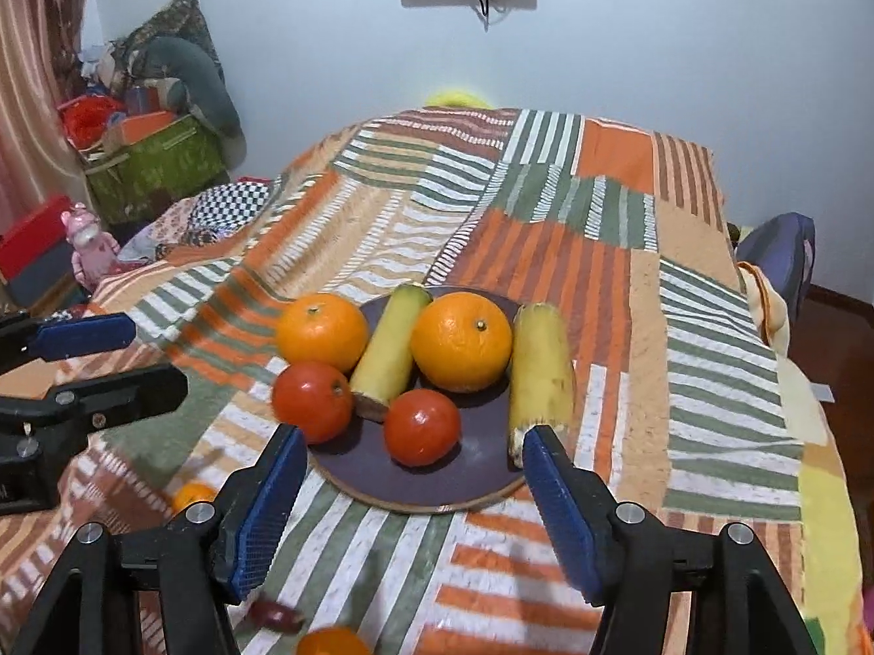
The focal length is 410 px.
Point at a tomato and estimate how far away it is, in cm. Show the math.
Pixel: (312, 397)
Opposite edges: (280, 374), (347, 424)
Span in the image = √((347 − 280)² + (424 − 374)²) = 84 px
Real span ≈ 5.0 cm
Depth = focal length × real span / span in the image = 410 × 5.0 / 84 = 24.4 cm
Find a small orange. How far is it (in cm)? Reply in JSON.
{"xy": [320, 327], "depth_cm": 25.8}
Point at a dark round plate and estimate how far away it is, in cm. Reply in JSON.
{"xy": [476, 474], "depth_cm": 22.4}
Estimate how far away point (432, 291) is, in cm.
33.4
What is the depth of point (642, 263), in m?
0.362
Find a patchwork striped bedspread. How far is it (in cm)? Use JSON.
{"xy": [596, 217], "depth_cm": 41.1}
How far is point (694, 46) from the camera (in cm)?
74.9
